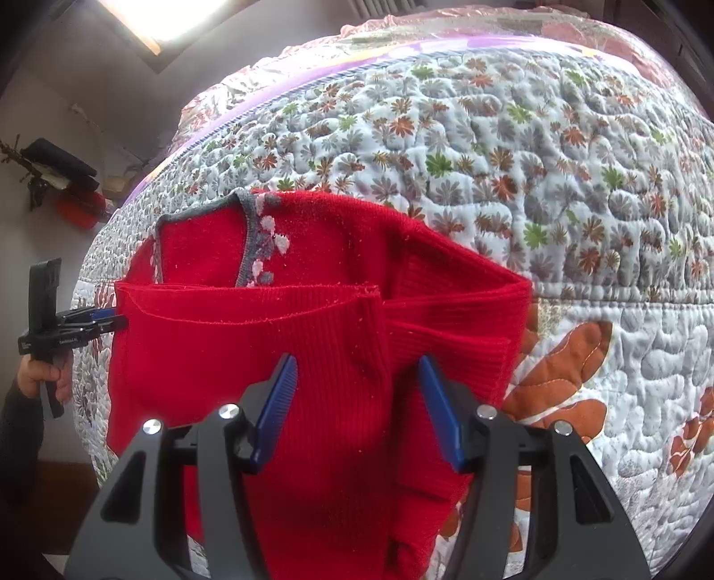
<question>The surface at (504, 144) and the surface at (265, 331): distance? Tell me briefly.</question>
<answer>The surface at (265, 331) lies at a distance from the surface at (504, 144) of about 158mm.</answer>
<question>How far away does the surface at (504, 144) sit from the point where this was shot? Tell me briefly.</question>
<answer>The z-distance from the camera to the surface at (504, 144) is 113mm.</answer>
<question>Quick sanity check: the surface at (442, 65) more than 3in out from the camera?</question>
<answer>Yep.</answer>
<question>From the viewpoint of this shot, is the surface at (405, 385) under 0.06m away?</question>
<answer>Nope.</answer>
